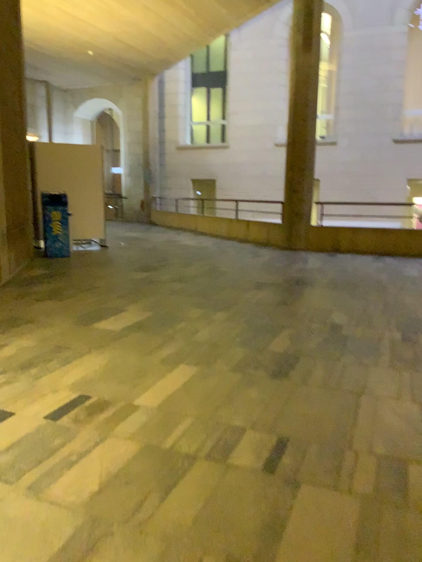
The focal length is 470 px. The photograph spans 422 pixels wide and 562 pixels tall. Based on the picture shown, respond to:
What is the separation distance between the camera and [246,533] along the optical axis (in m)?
1.48

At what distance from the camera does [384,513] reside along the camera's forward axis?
1578 mm

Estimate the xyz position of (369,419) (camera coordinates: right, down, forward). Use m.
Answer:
(0.76, 0.69, 2.23)

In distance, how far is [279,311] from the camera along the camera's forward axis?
13.5 ft

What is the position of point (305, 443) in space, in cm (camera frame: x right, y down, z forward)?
(41, 73, 201)

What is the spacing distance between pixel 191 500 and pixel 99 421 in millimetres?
707

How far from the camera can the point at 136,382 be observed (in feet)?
8.55

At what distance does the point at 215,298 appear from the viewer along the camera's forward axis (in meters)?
4.60

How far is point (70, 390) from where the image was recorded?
250cm

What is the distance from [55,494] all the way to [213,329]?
6.81ft

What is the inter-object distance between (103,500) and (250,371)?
135cm

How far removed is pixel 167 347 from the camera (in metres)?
3.20

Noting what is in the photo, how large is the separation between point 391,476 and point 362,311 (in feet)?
8.19

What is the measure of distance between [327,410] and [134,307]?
2.36m

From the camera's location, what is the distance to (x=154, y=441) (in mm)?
2004

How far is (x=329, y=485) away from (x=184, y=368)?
1258 mm

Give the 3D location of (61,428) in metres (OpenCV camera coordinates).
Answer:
(-0.67, 0.69, 2.11)

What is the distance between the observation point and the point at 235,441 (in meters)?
2.03

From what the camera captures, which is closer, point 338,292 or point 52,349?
point 52,349
